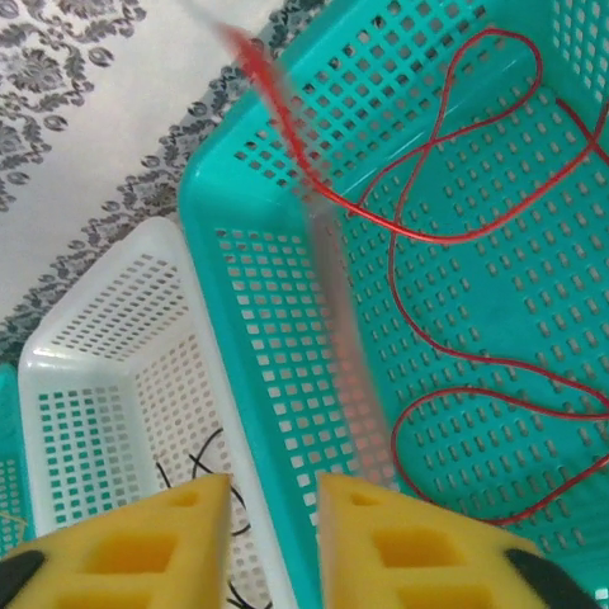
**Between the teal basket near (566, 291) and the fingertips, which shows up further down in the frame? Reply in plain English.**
In the frame, the fingertips appear further down.

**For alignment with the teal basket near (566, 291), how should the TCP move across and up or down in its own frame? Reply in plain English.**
The gripper should go 0.165m to the right and 0.039m down.

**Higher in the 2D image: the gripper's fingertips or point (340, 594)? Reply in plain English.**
In the 2D image, the gripper's fingertips appear higher than point (340, 594).

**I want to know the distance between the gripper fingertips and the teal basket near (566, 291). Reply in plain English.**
roughly 0.251m

